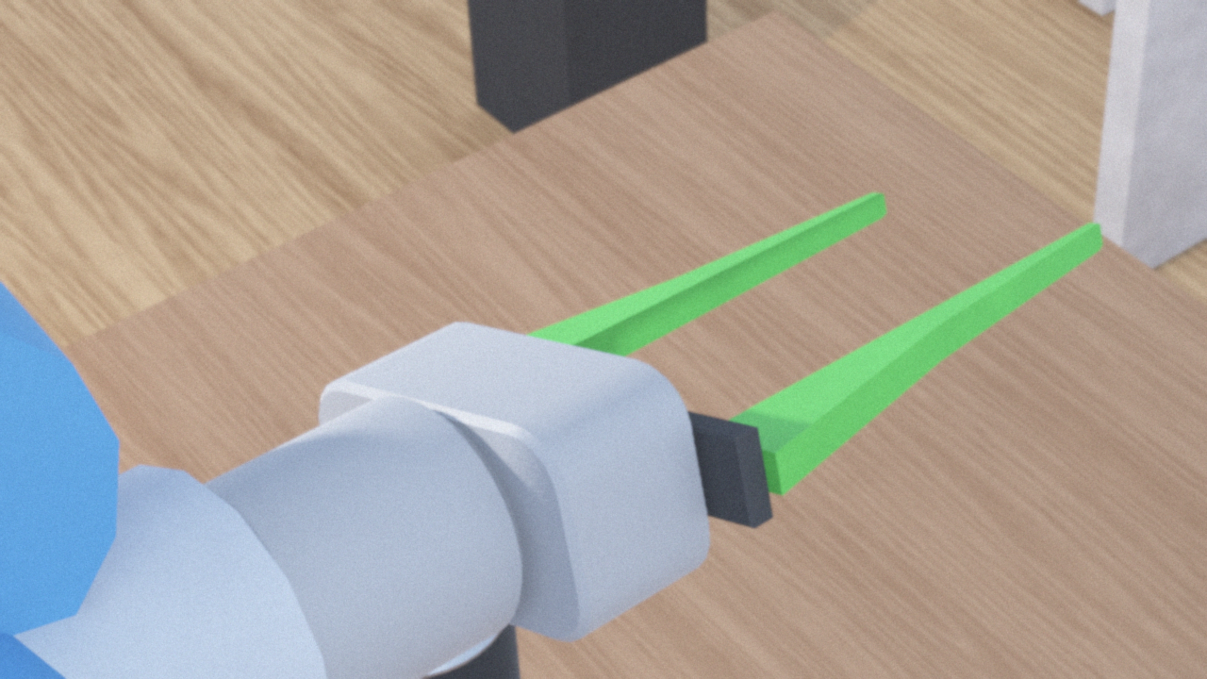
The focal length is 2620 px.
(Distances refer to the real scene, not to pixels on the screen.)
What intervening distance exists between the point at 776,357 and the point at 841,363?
423mm

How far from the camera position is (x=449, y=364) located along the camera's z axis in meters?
0.492

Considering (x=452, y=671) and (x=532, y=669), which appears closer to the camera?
(x=452, y=671)

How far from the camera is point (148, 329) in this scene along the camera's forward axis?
953 millimetres

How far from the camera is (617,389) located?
18.45 inches

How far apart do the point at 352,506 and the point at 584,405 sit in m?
0.046

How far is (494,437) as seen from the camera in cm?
46.2

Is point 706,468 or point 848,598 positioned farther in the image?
point 848,598

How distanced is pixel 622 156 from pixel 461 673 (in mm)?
396

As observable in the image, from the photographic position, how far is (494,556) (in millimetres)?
460

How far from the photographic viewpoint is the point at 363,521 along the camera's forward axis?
17.58 inches

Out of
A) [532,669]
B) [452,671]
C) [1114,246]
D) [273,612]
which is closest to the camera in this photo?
[273,612]

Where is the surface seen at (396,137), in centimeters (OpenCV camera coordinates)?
(-18.6, -18.2, 236.1)

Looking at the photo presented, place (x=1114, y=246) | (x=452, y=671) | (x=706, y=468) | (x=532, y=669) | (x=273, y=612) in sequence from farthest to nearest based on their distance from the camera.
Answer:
1. (x=1114, y=246)
2. (x=532, y=669)
3. (x=452, y=671)
4. (x=706, y=468)
5. (x=273, y=612)

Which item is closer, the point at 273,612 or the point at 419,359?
the point at 273,612

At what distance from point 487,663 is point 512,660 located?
1.6 centimetres

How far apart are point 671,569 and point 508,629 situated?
0.198 m

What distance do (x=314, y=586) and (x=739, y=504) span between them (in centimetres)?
8.2

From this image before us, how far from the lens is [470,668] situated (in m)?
0.658

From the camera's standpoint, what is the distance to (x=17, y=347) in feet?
1.224

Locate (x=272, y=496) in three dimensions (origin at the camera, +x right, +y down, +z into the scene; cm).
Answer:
(-5.6, 2.7, 44.5)

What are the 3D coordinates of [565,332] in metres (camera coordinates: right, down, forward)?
(-0.008, -0.001, 0.548)

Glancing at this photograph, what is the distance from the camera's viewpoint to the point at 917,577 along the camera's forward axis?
2.775 ft
